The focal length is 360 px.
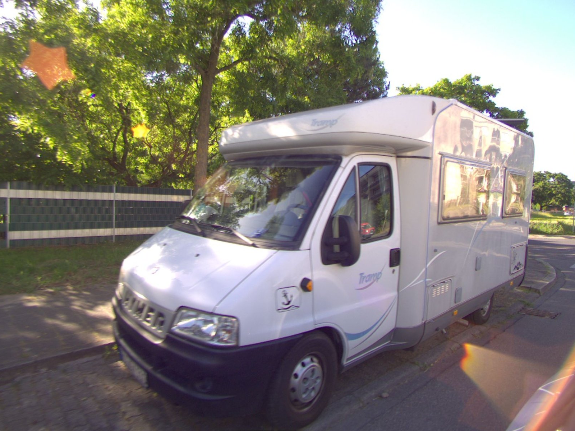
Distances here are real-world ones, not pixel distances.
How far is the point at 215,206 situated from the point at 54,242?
7.96 meters

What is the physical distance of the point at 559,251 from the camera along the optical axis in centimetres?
1294

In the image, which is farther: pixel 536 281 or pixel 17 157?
pixel 17 157

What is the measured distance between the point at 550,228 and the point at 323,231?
25750 mm

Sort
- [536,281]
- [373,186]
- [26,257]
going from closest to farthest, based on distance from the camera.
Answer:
[373,186], [26,257], [536,281]

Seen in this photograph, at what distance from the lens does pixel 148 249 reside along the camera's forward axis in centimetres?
305

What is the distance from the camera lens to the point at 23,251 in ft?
24.4

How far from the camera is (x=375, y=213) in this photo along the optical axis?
348cm

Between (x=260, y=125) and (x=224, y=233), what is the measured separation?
1.17 m

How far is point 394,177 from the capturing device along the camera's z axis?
3.15m

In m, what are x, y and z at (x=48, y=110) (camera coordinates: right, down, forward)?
(-3.84, -1.63, 5.48)

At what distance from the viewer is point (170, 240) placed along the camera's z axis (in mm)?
2992

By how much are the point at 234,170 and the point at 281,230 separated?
5.20 ft

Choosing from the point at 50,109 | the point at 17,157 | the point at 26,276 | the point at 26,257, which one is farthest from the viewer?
the point at 17,157

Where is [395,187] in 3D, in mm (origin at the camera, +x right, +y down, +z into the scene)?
(946, -238, 3199)

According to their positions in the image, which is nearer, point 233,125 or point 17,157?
point 233,125

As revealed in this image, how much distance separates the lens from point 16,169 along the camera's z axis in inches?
401

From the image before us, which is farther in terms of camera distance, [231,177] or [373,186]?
[231,177]

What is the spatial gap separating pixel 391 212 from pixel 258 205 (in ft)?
5.82

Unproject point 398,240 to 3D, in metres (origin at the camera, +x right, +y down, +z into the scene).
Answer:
(0.95, 0.21, 3.16)

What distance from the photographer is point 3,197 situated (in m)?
8.19

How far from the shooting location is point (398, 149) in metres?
3.23

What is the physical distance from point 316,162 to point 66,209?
8850 millimetres
